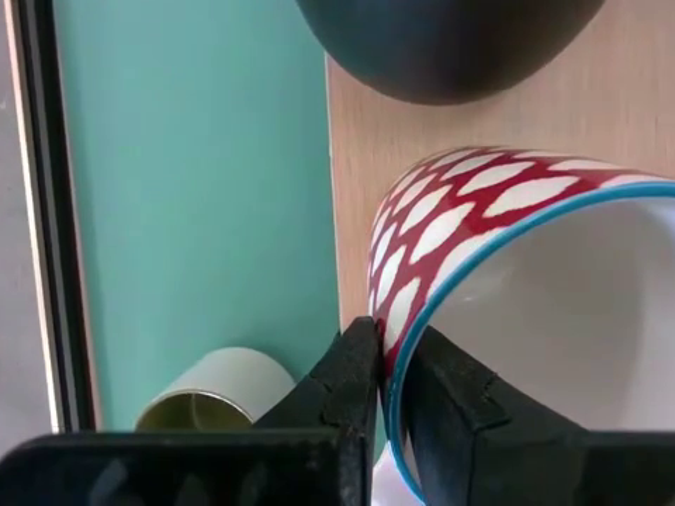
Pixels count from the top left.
Depth to the spot at pixel [189, 336], please.
About 0.37 metres

Let me know the depth of the spot at pixel [596, 79].
About 0.18 metres

Distance, the spot at pixel [596, 79] to the spot at pixel [369, 210]?
About 0.11 metres

How far does the camera sit from the spot at pixel [280, 117]?
About 0.34 metres

From this vantage point, how far off is the spot at pixel [123, 269]?
About 0.38 metres

